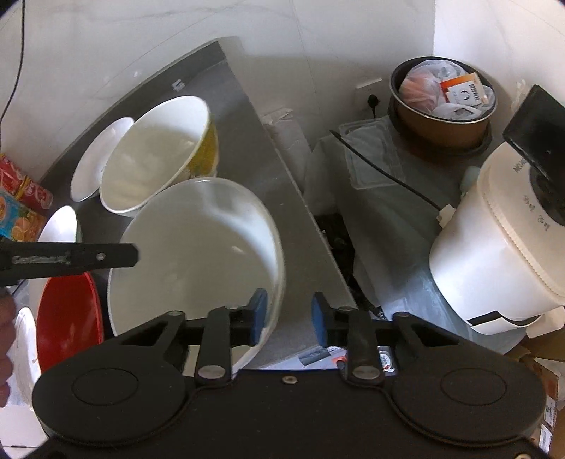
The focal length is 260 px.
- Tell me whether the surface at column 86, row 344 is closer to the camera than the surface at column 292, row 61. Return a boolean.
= true
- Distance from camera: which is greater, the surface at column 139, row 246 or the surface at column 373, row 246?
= surface at column 373, row 246
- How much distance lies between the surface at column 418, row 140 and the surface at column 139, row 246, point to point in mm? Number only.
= 512
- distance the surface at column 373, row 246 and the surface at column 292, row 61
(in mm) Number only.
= 430
